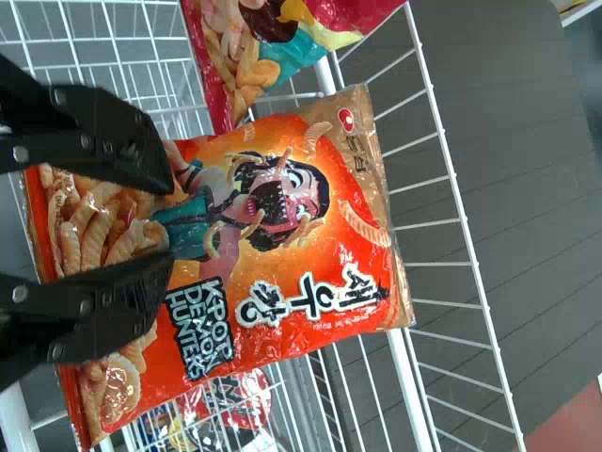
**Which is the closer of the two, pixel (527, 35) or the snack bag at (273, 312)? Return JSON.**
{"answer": "snack bag at (273, 312)"}

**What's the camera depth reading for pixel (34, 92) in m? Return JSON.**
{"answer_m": 0.11}

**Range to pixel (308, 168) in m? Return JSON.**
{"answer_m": 0.20}

